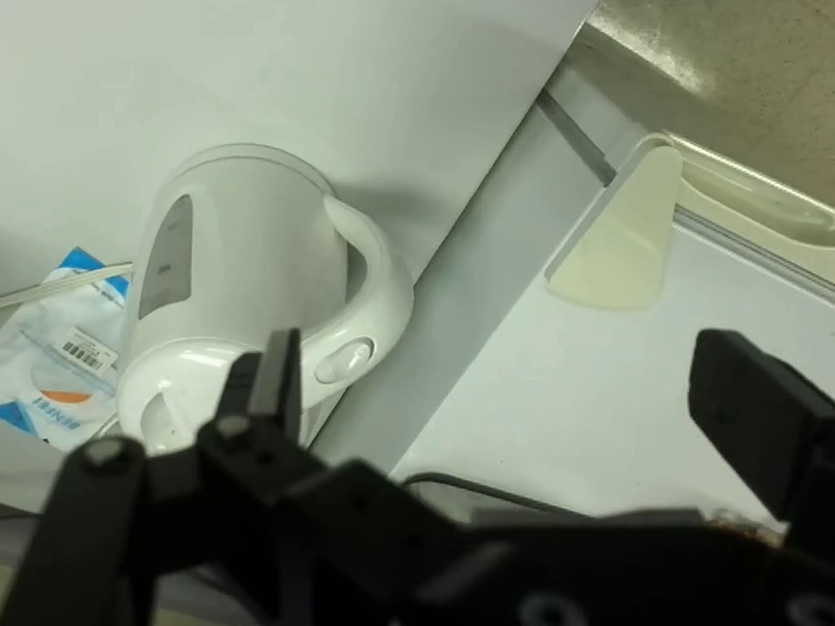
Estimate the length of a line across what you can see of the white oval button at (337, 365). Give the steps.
True size ~ 3.6 cm
Edges: (318, 379), (372, 343)
Size in pixels = sqrt((372 - 318)**2 + (379 - 343)**2) = 65 px
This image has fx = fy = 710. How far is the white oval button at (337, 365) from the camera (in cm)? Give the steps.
Distance from the camera = focal length * true size / size in pixels = 710 * 3.6 / 65 = 39.3 cm
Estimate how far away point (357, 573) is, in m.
0.085
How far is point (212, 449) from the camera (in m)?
0.112
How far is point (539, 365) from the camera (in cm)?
48.5
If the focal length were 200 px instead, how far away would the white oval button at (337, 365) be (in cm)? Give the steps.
Distance from the camera = focal length * true size / size in pixels = 200 * 3.6 / 65 = 11.1 cm
